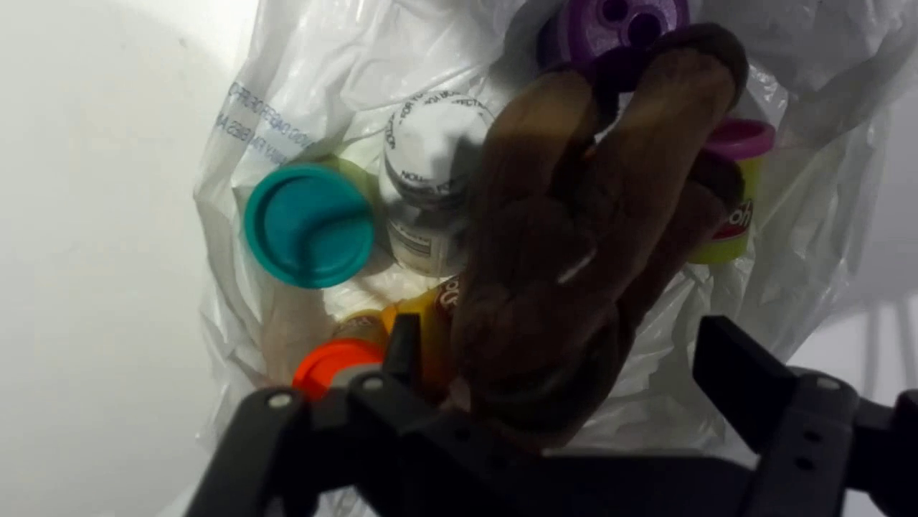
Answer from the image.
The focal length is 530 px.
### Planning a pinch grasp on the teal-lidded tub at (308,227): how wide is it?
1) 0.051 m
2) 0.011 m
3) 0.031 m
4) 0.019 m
1

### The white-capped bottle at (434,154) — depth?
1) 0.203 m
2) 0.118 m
1

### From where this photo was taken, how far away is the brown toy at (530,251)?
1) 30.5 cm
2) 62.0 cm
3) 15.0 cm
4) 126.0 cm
3

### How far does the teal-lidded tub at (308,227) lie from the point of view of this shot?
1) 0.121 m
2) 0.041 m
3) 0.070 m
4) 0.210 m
4

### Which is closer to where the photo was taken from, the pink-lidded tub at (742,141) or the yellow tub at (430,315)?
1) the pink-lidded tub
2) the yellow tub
1

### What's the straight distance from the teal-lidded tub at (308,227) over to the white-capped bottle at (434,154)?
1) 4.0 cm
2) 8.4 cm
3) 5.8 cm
3

